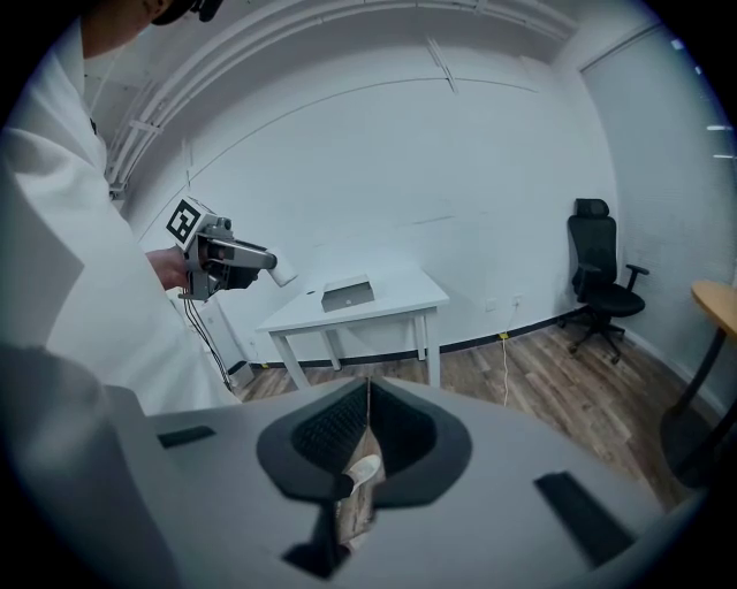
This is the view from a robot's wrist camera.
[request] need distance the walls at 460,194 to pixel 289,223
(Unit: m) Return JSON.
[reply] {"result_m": 1.186}
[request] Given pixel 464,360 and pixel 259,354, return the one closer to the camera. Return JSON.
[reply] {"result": "pixel 464,360"}
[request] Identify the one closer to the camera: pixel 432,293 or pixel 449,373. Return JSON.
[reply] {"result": "pixel 432,293"}
